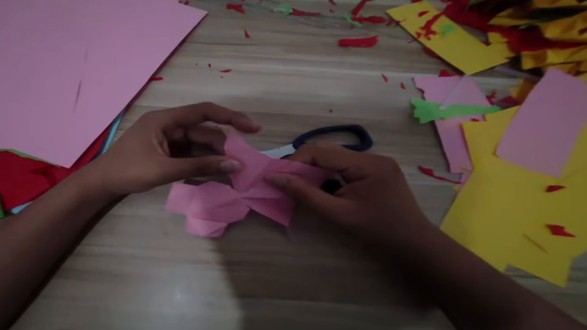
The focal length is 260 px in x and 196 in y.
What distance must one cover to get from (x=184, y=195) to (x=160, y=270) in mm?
87

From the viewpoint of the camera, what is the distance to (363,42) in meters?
0.34

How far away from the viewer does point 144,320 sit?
0.607ft

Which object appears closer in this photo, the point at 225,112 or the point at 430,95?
the point at 225,112

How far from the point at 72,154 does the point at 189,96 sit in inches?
5.52

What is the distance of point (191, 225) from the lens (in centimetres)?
20.7

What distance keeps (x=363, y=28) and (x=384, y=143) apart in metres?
0.20

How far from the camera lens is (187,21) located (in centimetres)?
29.1

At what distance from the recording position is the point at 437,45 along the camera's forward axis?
1.198 feet

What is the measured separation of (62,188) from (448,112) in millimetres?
371

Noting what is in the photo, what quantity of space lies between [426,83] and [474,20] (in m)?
0.14

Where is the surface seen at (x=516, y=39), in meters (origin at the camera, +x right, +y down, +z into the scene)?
(0.246, -0.194, 0.386)

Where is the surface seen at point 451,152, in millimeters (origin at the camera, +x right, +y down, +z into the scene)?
(150, -17, 315)

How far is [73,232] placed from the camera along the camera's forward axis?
0.555 feet

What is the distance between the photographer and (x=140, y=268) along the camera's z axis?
194 mm

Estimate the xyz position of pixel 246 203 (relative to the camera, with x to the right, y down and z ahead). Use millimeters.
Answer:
(-37, 41, 205)

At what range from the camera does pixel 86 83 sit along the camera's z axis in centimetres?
23.0

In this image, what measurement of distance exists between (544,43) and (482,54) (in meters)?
0.06

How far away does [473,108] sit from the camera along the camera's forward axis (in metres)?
0.34
